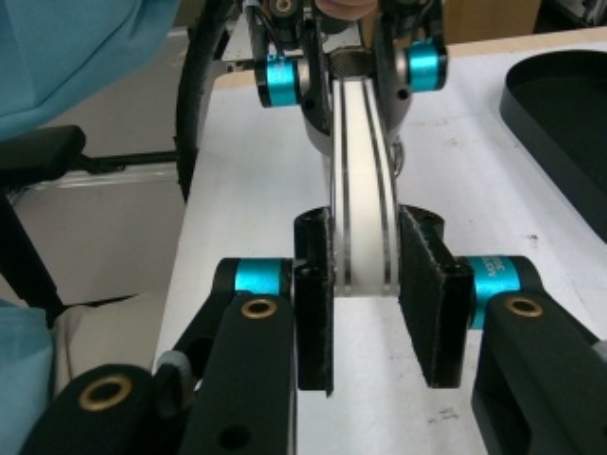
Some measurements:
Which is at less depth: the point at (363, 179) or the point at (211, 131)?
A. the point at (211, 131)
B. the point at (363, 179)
B. the point at (363, 179)
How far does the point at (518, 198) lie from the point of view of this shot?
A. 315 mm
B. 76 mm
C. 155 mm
A. 315 mm
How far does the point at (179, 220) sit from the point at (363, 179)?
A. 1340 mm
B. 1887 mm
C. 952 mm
A. 1340 mm
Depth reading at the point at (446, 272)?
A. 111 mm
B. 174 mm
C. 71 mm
C. 71 mm
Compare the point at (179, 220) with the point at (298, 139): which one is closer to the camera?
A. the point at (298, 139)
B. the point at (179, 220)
A. the point at (298, 139)
